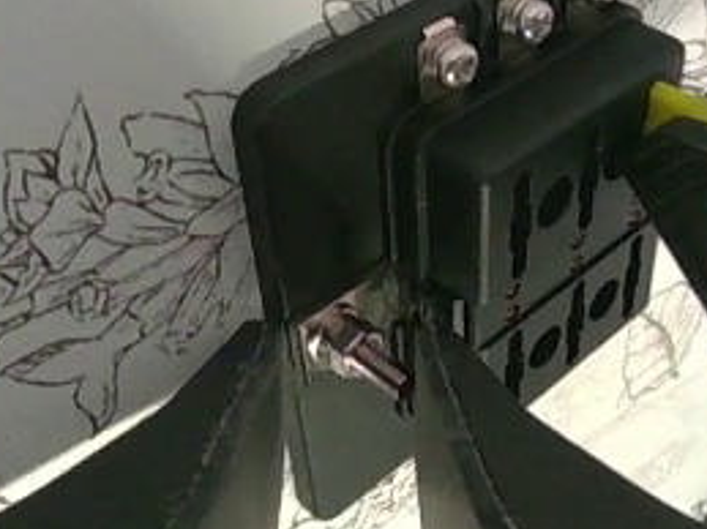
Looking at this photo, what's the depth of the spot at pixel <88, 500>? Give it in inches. 3.4 in
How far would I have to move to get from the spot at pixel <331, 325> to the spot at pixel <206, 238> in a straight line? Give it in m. 0.027 m
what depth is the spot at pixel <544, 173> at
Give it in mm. 146 mm
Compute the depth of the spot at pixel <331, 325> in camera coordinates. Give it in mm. 155 mm
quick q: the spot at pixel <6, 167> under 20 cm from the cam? yep
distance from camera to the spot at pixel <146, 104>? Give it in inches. 4.7 in
